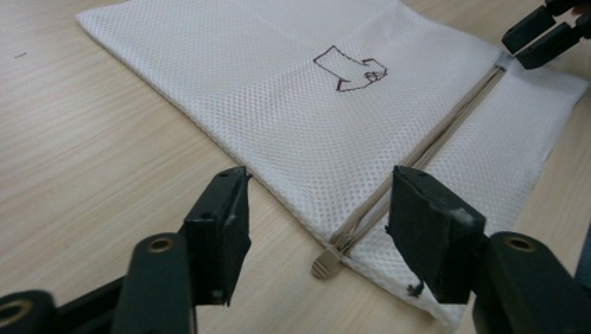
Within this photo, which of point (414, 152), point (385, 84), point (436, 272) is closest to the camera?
point (436, 272)

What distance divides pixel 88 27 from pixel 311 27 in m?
0.210

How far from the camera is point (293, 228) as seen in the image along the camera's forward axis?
0.178m

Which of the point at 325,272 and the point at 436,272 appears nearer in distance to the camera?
the point at 436,272

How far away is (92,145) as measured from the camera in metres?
0.197

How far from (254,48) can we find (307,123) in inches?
4.14

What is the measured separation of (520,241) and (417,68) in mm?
259

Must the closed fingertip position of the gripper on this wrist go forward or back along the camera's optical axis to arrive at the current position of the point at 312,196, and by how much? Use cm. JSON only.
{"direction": "forward", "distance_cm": 7.5}

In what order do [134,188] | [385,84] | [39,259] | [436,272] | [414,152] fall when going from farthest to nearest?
[385,84], [414,152], [134,188], [39,259], [436,272]

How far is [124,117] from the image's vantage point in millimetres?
215

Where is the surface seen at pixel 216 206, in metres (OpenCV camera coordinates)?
(-0.020, 0.010, 0.076)

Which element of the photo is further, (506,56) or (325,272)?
(506,56)

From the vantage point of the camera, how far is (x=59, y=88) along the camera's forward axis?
22.5 cm

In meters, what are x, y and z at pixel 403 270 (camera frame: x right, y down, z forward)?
(0.058, 0.056, 0.162)

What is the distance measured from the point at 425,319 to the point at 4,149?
0.874 feet

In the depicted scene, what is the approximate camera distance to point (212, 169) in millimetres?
196

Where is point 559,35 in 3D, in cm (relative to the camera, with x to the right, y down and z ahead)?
(23.8, -11.9, 27.1)

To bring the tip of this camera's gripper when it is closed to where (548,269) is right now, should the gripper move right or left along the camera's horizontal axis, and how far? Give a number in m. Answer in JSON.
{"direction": "right", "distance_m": 0.039}

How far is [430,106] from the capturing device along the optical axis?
0.255 m

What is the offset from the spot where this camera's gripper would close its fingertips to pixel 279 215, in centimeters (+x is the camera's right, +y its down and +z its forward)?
(-1.9, 2.1, 6.9)

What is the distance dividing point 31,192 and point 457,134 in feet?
0.958

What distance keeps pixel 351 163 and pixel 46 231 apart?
18.2 cm

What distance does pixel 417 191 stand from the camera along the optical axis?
83mm

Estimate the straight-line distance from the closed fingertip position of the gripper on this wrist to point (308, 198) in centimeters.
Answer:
7.4

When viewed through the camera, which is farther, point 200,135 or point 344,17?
point 344,17

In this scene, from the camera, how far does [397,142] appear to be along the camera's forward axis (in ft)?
0.739

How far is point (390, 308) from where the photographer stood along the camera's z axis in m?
0.157
